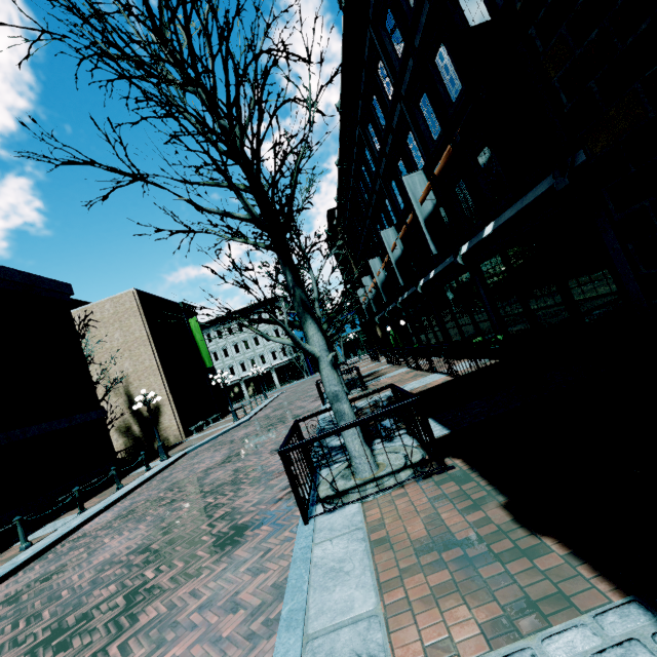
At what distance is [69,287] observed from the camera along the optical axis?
17.4m

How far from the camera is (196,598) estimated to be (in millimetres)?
3883

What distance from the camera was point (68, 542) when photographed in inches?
333

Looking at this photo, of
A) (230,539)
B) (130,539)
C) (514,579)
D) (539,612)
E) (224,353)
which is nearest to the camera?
(539,612)

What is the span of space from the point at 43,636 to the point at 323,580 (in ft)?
13.9

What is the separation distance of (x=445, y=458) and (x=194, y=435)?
22702 millimetres

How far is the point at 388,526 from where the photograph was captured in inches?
144

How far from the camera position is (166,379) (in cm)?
2441

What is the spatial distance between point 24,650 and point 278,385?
4591 centimetres

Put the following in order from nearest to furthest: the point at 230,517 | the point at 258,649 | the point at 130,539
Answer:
the point at 258,649, the point at 230,517, the point at 130,539

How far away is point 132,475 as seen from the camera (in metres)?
15.2

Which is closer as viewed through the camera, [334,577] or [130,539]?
[334,577]

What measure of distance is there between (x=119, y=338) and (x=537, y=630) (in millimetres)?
27833

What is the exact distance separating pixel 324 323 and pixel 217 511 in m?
4.41

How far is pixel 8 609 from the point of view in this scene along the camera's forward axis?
5.66 meters

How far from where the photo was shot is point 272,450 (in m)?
10.2

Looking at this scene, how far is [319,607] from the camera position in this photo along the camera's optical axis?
2820 millimetres

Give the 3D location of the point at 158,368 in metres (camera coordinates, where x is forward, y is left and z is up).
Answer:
(24.17, 12.50, -2.91)

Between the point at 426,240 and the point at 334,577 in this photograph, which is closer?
the point at 334,577

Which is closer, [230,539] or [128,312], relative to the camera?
[230,539]

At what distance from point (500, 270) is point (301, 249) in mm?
8227

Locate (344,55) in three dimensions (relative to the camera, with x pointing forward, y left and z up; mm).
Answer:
(13508, -654, 11207)

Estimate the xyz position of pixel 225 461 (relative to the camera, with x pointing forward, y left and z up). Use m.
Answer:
(11.17, 3.51, -4.52)
